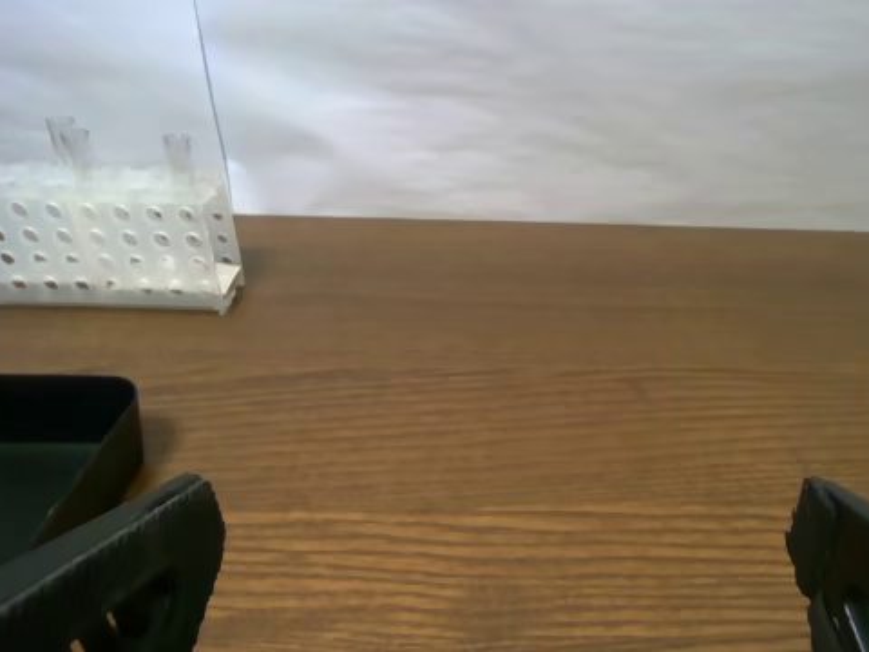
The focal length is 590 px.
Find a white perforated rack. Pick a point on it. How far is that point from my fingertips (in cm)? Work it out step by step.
Where the fingertips would meet: at (509, 507), depth ≈ 9.8 cm
White perforated rack: at (122, 241), depth ≈ 40.7 cm
Ahead = object depth - fingertip depth = 40.7 - 9.8 = 30.9 cm
Right of the fingertips ≈ -26.8 cm
Down from the fingertips ≈ -9.2 cm
Distance = √(ahead² + right² + down²) = √(30.9² + (-26.8)² + (-9.2)²) = 41.9 cm
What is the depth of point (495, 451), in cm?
35.0
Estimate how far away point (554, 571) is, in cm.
28.5
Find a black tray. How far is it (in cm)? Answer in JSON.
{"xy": [33, 435], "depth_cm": 32.2}
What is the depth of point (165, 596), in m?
0.083
